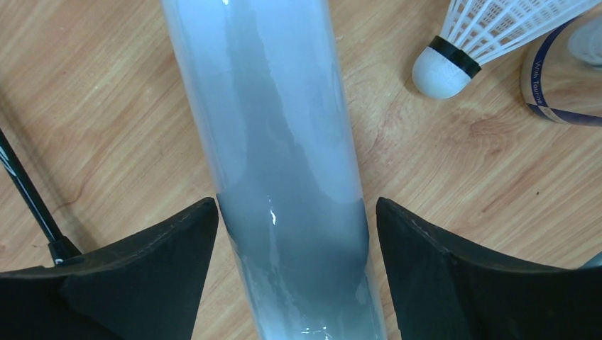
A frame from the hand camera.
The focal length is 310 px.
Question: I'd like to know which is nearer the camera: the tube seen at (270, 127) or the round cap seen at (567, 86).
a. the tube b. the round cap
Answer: a

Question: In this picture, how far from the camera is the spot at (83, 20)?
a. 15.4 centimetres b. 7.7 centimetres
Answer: a

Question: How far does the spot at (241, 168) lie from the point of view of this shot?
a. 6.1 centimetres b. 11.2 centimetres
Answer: b

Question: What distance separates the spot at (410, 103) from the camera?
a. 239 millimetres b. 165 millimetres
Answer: b

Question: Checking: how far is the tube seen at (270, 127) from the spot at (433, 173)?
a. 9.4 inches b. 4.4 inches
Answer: b

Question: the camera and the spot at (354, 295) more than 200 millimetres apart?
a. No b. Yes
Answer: a

